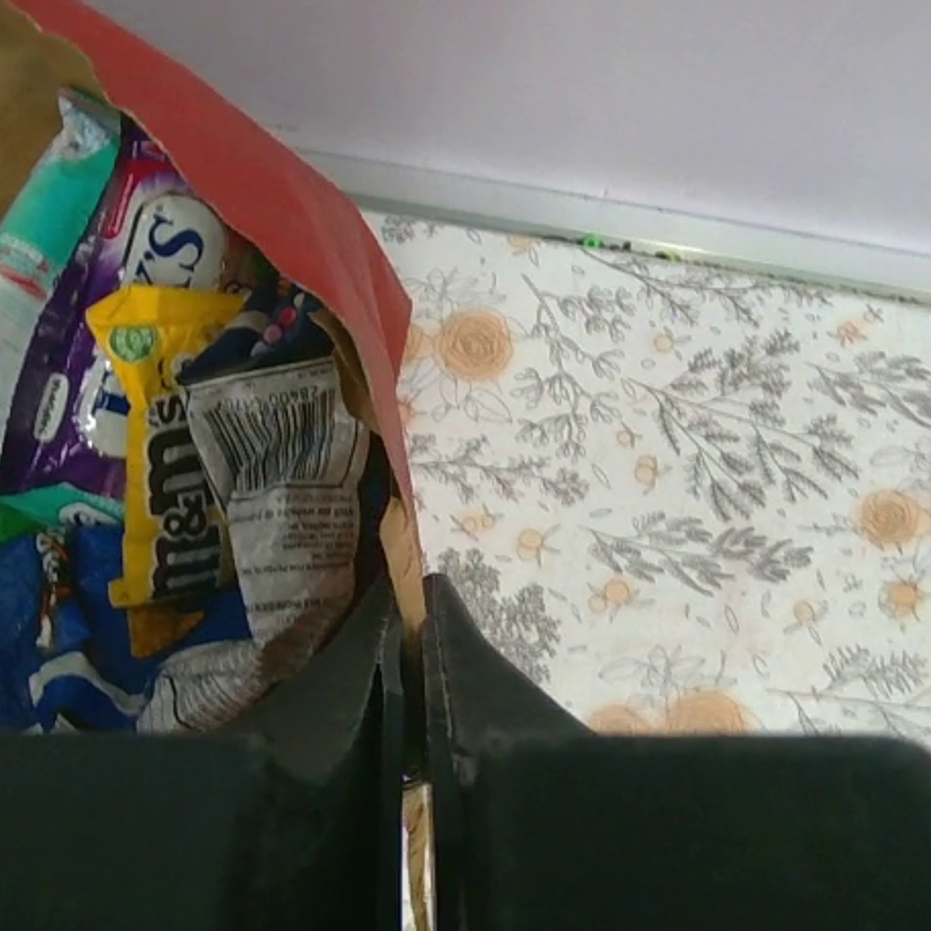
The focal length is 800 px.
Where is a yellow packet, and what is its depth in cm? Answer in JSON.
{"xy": [152, 327], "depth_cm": 25.9}
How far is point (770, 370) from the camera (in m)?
0.400
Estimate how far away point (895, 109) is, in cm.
32.6
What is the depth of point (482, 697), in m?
0.087
